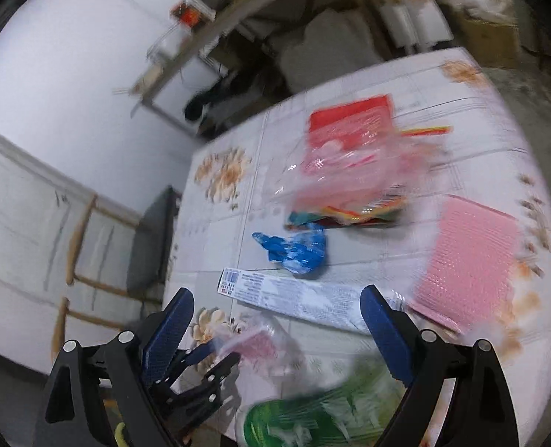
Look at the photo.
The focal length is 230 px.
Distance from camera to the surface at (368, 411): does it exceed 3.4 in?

yes

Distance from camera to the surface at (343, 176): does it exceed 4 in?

yes

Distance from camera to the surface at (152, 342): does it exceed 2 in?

yes

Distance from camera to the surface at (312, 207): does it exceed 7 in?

yes

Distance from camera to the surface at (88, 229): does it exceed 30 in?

yes

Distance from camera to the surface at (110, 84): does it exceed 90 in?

no

